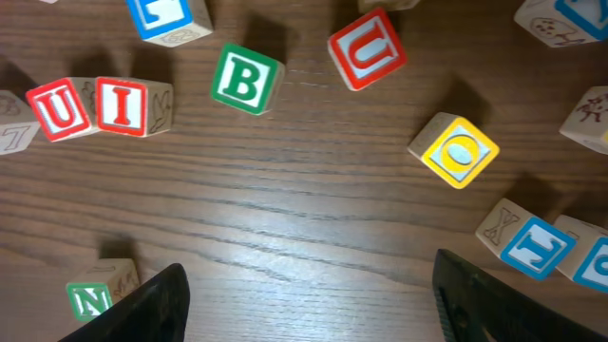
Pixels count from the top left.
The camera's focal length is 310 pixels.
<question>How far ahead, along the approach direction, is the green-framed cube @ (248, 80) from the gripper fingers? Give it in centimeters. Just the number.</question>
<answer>9.2</answer>
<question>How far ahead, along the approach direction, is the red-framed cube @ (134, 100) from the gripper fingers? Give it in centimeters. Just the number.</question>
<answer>9.5</answer>
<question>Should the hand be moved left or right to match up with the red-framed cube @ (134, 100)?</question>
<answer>left</answer>
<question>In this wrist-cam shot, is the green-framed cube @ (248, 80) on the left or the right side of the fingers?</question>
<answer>left</answer>
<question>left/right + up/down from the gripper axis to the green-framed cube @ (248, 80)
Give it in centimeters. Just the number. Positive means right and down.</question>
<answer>[-2.8, -4.7]</answer>
